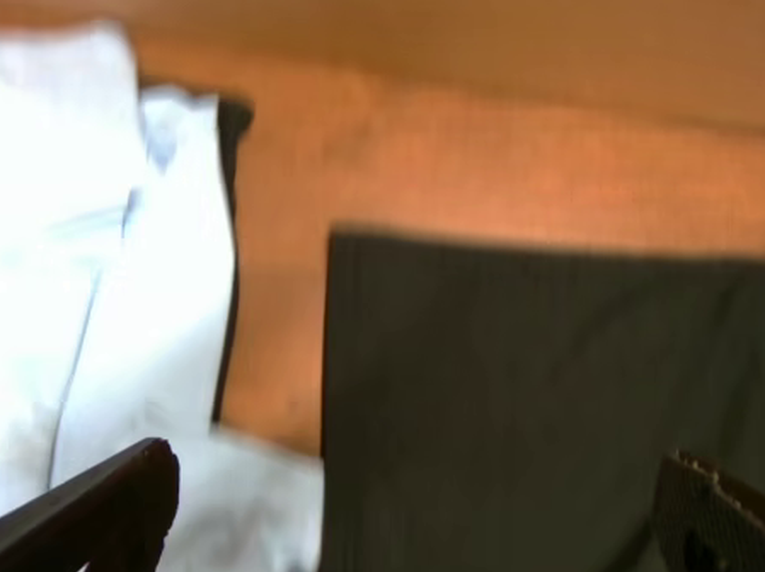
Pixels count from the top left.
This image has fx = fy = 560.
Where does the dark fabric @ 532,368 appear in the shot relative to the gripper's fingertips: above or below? Above.
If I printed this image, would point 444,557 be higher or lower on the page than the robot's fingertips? Lower.
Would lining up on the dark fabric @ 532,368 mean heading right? Yes.
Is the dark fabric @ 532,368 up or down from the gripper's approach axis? down
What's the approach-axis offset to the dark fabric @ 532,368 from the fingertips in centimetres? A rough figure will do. 26
